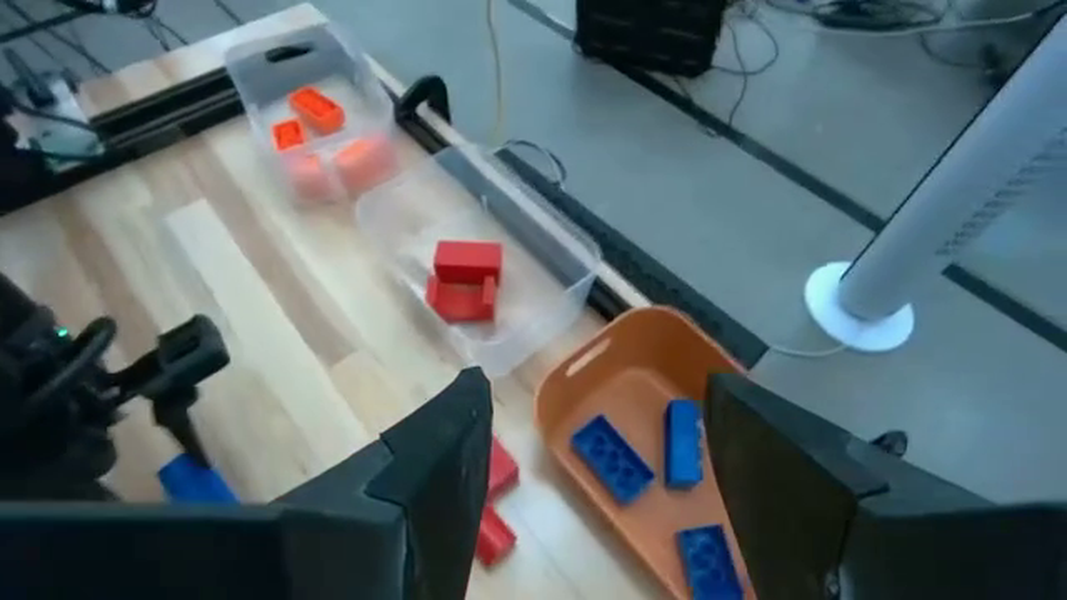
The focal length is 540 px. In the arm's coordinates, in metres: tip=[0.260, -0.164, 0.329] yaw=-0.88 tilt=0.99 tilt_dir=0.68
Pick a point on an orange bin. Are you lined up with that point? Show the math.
Orange bin: pixel (642, 365)
Going straight down, the gripper lands: below the image
Error right in the image ≈ 0.081 m
Error up in the image ≈ 0.184 m
Image right, in the arm's axes = (cos(yaw), sin(yaw)) = (cos(-0.88), sin(-0.88)) = (0.637, -0.771)
Image up, in the arm's axes = (-sin(yaw), cos(yaw)) = (0.771, 0.637)
Move = error right · image right + error up · image up = 0.081 · (0.637, -0.771) + 0.184 · (0.771, 0.637) = (0.193, 0.055) m
Goal = tip + move = (0.260, -0.164) + (0.193, 0.055) = (0.453, -0.109) m
Length of the move = √(0.193² + 0.055²) = 0.201 m
Lined up (within 0.02 m)? 0.201 ≥ 0.02, so no
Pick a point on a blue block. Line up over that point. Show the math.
Blue block: pixel (621, 469)
Going straight down, the gripper lands: below the image
Error right in the image ≈ 0.053 m
Error up in the image ≈ 0.090 m
Image right, in the arm's axes = (cos(yaw), sin(yaw)) = (cos(-0.88), sin(-0.88)) = (0.637, -0.771)
Image up, in the arm's axes = (-sin(yaw), cos(yaw)) = (0.771, 0.637)
Move = error right · image right + error up · image up = 0.053 · (0.637, -0.771) + 0.090 · (0.771, 0.637) = (0.103, 0.016) m
Goal = tip + move = (0.260, -0.164) + (0.103, 0.016) = (0.363, -0.148) m
Length of the move = √(0.103² + 0.016²) = 0.104 m
Lined up to begin with (within 0.02 m)? 0.104 ≥ 0.02, so no
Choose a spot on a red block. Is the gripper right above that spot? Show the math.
Red block: pixel (469, 260)
Going straight down, the gripper lands: below the image
Error right in the image ≈ -0.074 m
Error up in the image ≈ 0.276 m
Image right, in the arm's axes = (cos(yaw), sin(yaw)) = (cos(-0.88), sin(-0.88)) = (0.637, -0.771)
Image up, in the arm's axes = (-sin(yaw), cos(yaw)) = (0.771, 0.637)
Move = error right · image right + error up · image up = -0.074 · (0.637, -0.771) + 0.276 · (0.771, 0.637) = (0.166, 0.233) m
Goal = tip + move = (0.260, -0.164) + (0.166, 0.233) = (0.426, 0.069) m
Length of the move = √(0.166² + 0.233²) = 0.286 m
Lined up (within 0.02 m)? 0.286 ≥ 0.02, so no
